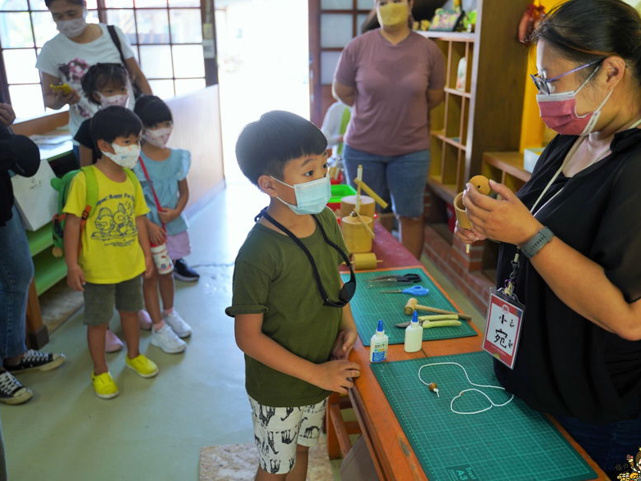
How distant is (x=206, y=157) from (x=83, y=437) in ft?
11.7

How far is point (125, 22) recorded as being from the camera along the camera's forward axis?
5.42 meters

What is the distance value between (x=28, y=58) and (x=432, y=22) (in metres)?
4.26

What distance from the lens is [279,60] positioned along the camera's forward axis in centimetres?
1288

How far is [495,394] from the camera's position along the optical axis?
1.24 meters

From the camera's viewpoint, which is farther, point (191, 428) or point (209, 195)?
point (209, 195)

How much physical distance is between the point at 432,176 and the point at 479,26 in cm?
136

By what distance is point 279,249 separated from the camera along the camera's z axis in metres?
1.21

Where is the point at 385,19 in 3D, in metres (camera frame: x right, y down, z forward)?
(0.35, -1.17, 2.77)

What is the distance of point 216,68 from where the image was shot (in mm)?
5568

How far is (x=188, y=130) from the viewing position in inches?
186

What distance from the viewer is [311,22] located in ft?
17.6

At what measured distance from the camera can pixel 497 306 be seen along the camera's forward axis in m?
1.18

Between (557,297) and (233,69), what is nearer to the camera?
(557,297)

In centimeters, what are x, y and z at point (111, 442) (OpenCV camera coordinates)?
(-82, 79, 207)

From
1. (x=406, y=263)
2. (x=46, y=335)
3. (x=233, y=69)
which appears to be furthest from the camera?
(x=233, y=69)

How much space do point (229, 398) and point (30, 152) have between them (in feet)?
4.31

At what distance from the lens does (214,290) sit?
338 cm

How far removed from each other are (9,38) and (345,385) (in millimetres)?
5893

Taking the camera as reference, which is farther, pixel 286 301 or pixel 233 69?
pixel 233 69

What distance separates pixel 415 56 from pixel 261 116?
1.87m

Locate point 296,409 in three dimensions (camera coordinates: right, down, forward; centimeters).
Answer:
(-6, 43, 134)

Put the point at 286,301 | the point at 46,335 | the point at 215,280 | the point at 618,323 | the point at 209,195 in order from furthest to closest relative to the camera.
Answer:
the point at 209,195 → the point at 215,280 → the point at 46,335 → the point at 286,301 → the point at 618,323
